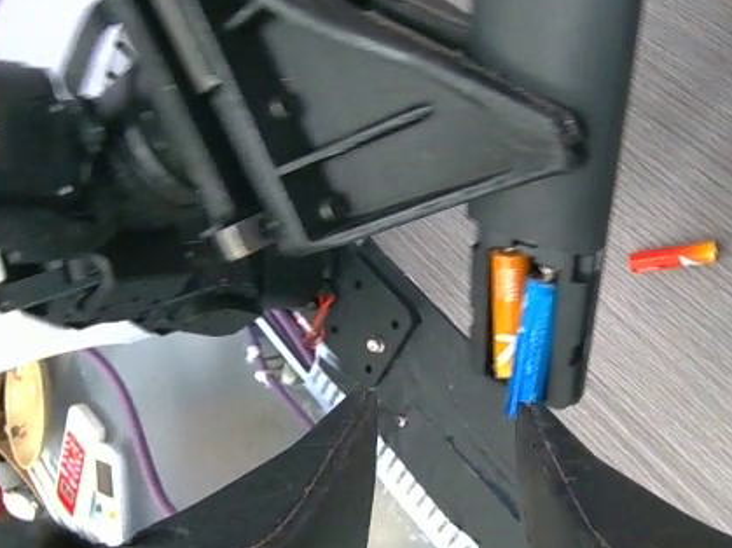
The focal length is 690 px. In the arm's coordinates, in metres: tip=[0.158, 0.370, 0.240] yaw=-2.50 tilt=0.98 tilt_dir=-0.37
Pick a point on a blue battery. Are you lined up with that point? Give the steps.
Blue battery: at (537, 316)
Where the gripper would land if it went straight down: (569, 379)
Gap right in the picture ≈ -0.003 m
Gap up in the picture ≈ 0.019 m
Picture right, in the arm's axes = (cos(yaw), sin(yaw)) = (cos(-2.50), sin(-2.50)) = (-0.801, -0.598)
Picture up, in the arm's axes = (-sin(yaw), cos(yaw)) = (0.598, -0.801)
Move = gap right * picture right + gap up * picture up = -0.003 * (-0.801, -0.598) + 0.019 * (0.598, -0.801) = (0.014, -0.013) m
Goal = tip + move = (0.158, 0.370) + (0.014, -0.013) = (0.172, 0.357) m
Length of the move = sqrt(0.014^2 + (-0.013)^2) = 0.019 m
Lined up (within 0.02 m)? 0.019 < 0.02, so yes
